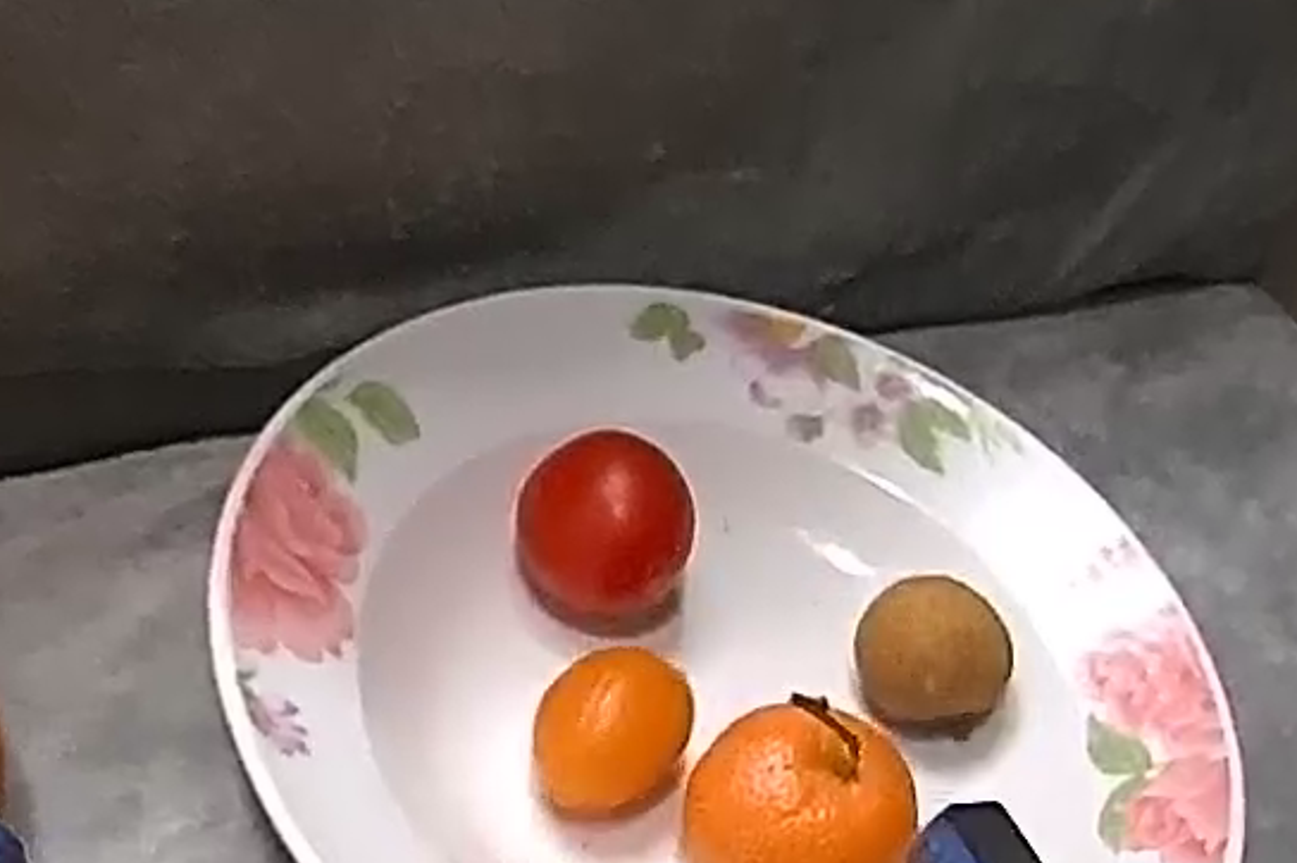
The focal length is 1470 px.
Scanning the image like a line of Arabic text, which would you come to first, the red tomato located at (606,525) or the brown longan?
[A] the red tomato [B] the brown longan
[B] the brown longan
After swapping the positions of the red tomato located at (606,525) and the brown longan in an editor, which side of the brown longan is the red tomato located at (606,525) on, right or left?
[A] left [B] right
[B] right
